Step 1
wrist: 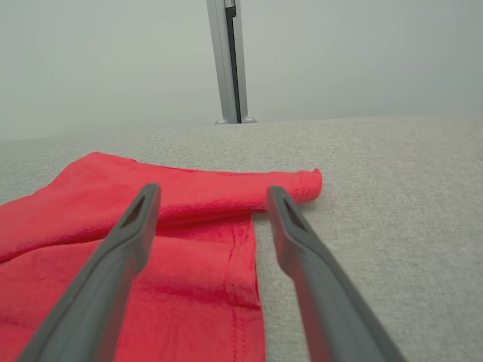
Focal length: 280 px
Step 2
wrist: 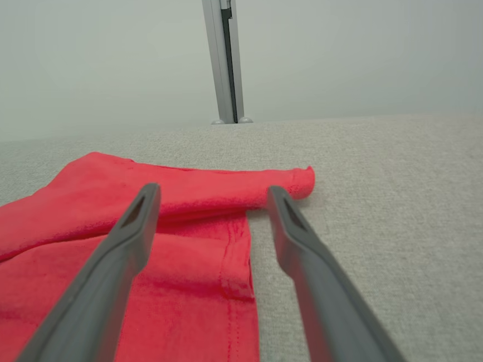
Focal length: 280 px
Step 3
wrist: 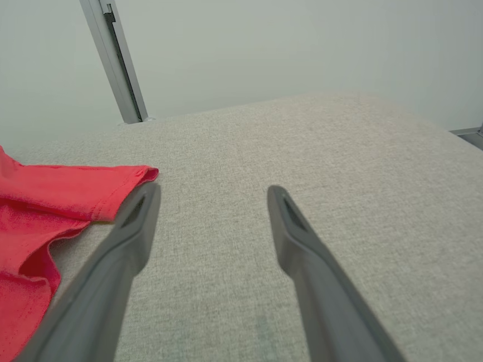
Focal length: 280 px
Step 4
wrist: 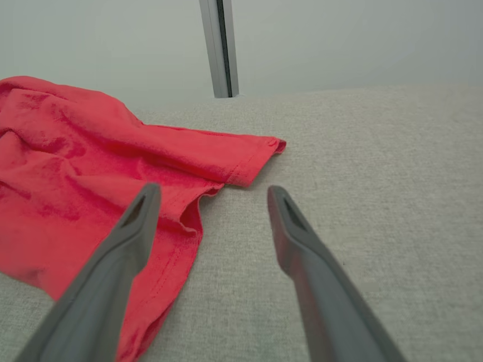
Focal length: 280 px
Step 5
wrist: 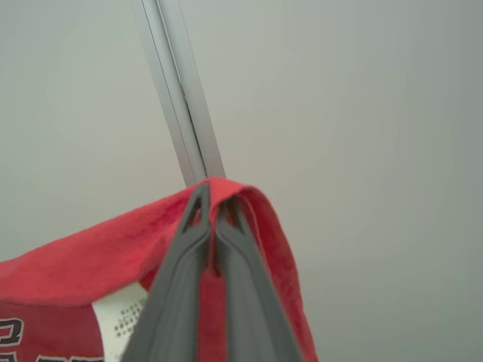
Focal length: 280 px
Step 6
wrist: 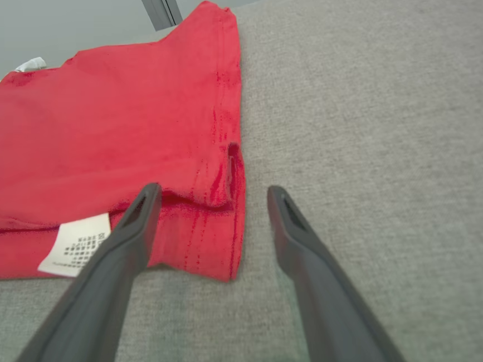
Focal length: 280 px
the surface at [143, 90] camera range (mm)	203
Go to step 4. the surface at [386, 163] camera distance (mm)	237
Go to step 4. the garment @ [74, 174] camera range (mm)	209
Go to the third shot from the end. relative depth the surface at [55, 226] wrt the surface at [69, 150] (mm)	-61
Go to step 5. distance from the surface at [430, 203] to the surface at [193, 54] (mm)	417
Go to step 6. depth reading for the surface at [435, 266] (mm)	103
